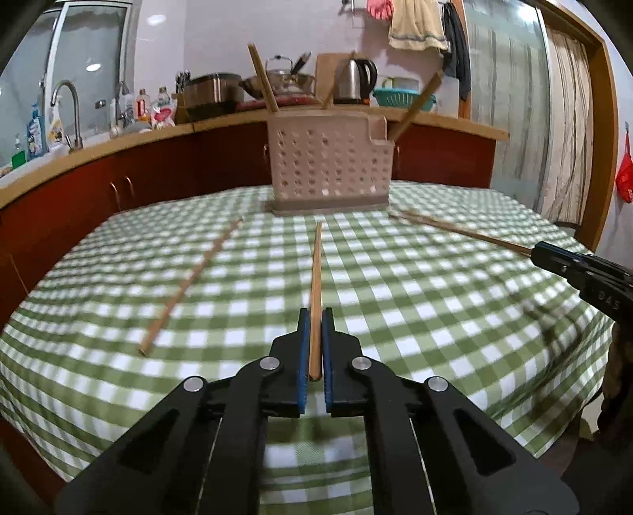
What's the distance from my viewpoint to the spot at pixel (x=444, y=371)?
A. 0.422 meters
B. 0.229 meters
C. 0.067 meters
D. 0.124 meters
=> D.
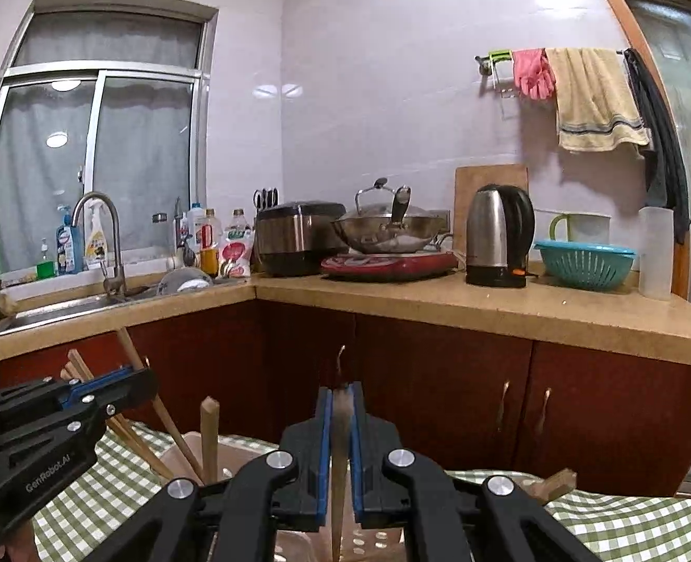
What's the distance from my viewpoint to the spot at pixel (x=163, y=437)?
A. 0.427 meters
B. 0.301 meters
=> A.
